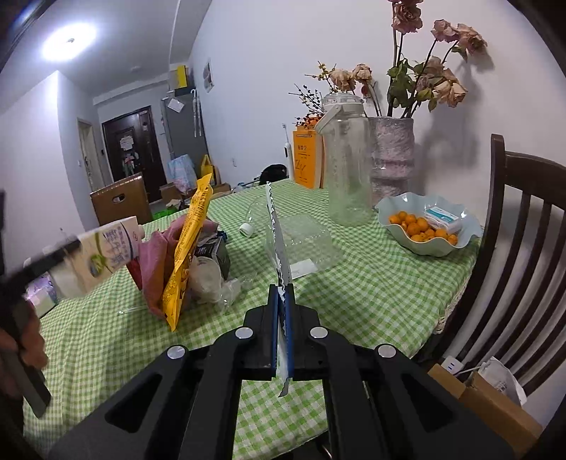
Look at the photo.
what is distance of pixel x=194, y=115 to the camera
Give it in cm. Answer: ~256.7 cm.
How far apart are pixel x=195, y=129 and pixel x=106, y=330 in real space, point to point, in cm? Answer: ~305.8 cm.
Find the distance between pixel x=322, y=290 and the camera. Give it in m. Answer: ~0.312 m.
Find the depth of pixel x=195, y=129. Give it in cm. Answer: ~266.1 cm.
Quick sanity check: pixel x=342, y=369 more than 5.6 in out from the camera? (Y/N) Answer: N.
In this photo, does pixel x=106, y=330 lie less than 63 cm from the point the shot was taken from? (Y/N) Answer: Y.
